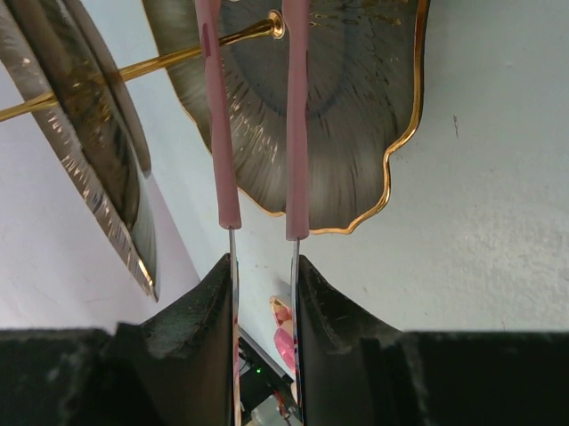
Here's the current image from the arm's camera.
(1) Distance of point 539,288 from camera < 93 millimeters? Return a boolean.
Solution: False
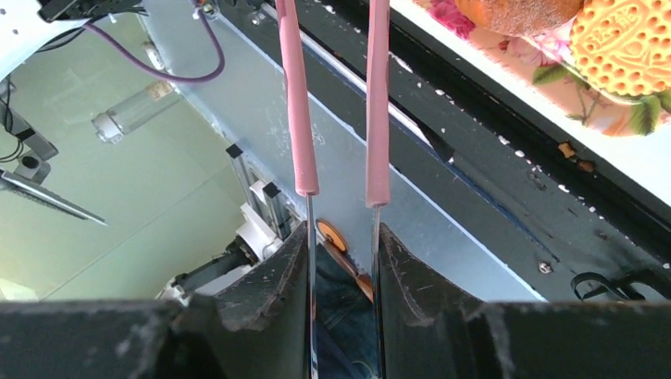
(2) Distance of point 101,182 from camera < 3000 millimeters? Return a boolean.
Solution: True
